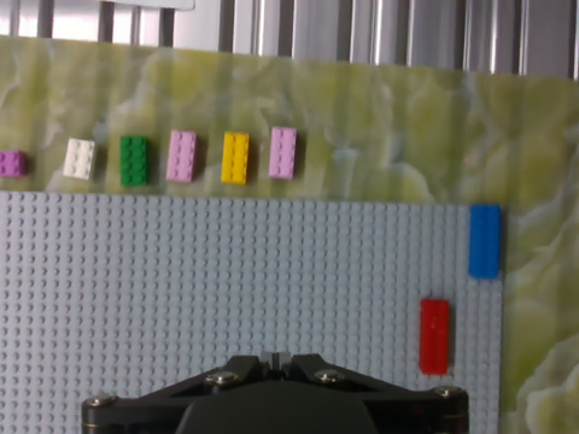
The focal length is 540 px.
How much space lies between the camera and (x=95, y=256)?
359 mm

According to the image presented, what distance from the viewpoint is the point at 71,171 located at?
1.151 feet

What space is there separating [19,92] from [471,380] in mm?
355

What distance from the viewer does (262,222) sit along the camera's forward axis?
36.4 centimetres

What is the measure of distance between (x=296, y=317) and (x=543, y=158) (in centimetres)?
20.0

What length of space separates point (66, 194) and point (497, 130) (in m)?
0.292

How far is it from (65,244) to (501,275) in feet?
0.953

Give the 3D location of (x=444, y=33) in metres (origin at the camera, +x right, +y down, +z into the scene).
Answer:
(0.106, -0.126, 0.374)

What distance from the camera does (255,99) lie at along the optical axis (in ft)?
1.202

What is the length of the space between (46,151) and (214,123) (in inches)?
4.39

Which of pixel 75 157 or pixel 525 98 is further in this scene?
pixel 525 98

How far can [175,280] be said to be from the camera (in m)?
0.362

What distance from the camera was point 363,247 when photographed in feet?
1.204

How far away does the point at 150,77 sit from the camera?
363 millimetres

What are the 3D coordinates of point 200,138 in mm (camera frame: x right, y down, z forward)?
(-59, -53, 365)

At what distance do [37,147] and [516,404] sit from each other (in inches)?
14.30

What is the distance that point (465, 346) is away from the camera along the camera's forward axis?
1.209ft

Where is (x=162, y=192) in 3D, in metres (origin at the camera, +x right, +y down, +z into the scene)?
(-0.085, -0.017, 0.364)

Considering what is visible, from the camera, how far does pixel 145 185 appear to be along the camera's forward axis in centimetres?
36.2
